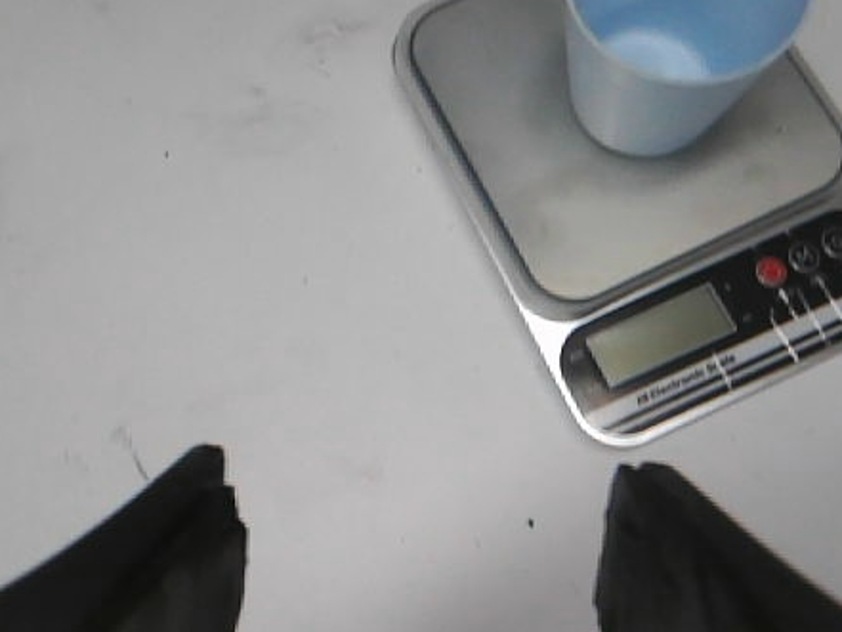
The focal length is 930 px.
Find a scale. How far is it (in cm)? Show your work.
Location: (680, 281)
Edges: (489, 251), (817, 83)
Span in the image = sqrt((817 - 489)^2 + (251 - 83)^2) = 369 px
Real span: about 14.4 cm
Distance = focal length * real span / span in the image = 930 * 14.4 / 369 = 36.3 cm
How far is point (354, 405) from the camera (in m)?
0.377
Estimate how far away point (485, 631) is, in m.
0.352
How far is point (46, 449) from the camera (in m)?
0.377
